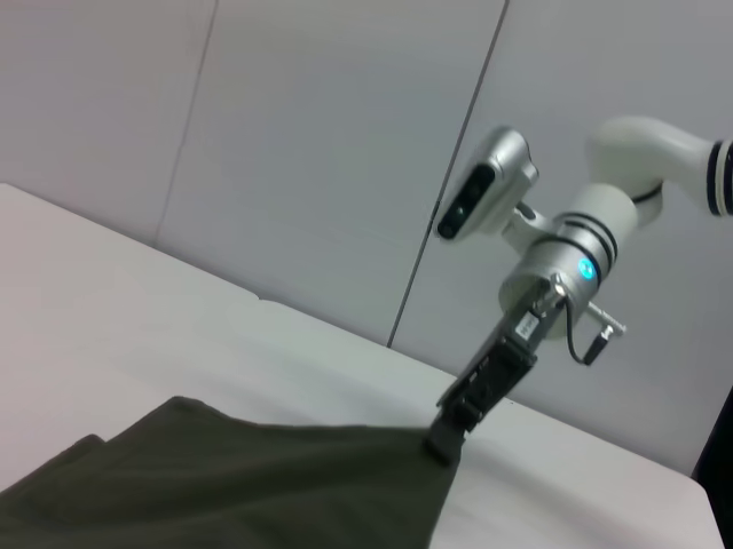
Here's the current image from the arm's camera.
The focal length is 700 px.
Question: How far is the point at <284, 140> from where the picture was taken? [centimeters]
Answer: approx. 91.0 cm

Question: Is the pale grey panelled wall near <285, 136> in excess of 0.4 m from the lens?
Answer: yes

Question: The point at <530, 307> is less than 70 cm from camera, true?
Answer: yes

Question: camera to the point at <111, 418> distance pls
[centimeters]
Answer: approx. 51.4 cm

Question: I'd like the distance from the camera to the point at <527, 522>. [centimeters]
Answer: approx. 56.0 cm

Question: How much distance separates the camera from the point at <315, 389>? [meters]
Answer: approx. 0.689 m

